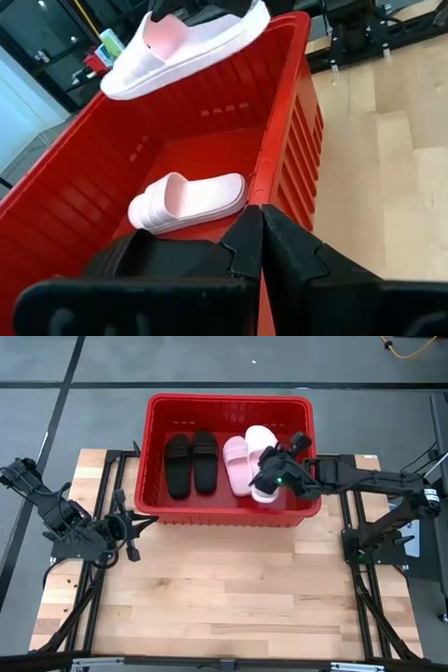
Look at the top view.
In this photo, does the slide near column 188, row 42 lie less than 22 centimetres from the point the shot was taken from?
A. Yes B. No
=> B
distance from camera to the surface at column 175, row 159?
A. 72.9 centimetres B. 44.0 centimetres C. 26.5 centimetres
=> A
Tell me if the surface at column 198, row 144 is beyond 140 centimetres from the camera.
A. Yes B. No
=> B
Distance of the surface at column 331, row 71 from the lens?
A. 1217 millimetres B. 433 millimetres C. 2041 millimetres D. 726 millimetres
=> D
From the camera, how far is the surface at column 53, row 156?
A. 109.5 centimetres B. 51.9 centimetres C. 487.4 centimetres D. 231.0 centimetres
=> B
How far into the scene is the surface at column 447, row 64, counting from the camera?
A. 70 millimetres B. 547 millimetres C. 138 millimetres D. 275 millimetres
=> B
